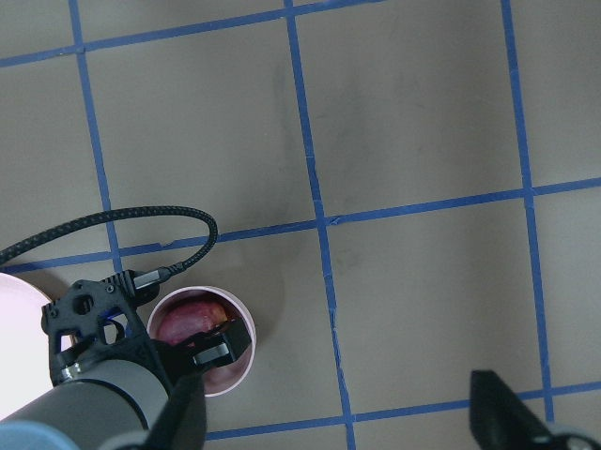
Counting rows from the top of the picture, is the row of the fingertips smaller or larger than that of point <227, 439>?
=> The row number is smaller for the fingertips.
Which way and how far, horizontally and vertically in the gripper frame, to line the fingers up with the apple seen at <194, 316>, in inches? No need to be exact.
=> Move 5in to the left and 3in down.
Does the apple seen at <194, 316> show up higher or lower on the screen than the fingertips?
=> In the photo, the apple seen at <194, 316> appears higher than the fingertips.
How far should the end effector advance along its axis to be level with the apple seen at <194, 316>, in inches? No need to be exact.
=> Approximately 12in.
